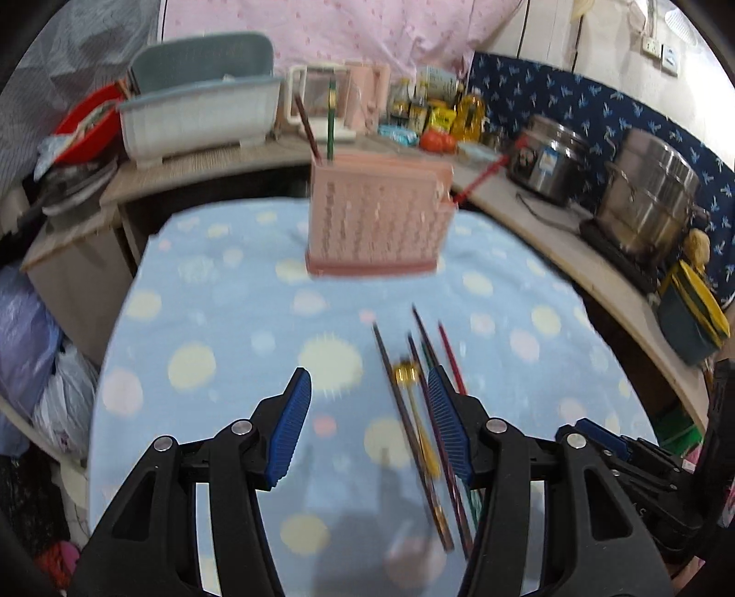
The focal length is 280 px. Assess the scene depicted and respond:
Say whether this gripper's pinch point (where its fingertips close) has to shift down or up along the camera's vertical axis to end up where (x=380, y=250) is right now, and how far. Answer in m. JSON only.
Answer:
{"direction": "up", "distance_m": 0.093}

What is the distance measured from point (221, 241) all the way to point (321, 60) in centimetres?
77.5

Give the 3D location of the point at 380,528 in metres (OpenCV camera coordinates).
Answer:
(0.009, 0.170, 0.158)

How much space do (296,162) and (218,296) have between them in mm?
385

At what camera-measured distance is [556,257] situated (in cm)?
47.7

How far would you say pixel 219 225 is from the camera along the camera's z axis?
408 millimetres

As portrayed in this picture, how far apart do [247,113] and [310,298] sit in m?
0.497

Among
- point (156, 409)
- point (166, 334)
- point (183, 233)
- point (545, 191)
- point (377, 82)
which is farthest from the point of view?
point (545, 191)

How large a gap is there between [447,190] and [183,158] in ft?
1.891

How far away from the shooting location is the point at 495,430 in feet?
0.237

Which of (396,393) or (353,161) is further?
(353,161)

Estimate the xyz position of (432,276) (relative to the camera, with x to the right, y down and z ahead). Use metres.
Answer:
(0.090, -0.030, 0.392)

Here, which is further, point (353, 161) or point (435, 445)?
point (353, 161)

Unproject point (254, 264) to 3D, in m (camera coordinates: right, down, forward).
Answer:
(-0.150, -0.045, 0.351)

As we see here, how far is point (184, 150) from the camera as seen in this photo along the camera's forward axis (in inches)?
19.16

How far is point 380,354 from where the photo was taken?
0.280 m

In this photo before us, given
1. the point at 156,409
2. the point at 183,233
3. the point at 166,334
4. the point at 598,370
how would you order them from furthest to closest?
the point at 183,233, the point at 598,370, the point at 166,334, the point at 156,409

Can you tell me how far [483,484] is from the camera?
0.205ft

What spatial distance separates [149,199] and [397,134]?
30.66 inches

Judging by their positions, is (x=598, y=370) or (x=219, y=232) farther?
(x=219, y=232)

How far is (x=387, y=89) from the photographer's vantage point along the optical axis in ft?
2.159

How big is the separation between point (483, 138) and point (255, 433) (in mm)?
1200

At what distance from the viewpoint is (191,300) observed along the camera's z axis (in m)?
0.286

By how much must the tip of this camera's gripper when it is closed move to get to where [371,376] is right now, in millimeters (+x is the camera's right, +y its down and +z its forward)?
(3, 39, 130)

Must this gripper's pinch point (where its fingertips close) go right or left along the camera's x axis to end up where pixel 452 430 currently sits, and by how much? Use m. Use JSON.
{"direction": "right", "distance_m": 0.028}

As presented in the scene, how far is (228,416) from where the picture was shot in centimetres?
20.3

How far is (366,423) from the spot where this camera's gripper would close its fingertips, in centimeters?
11.8
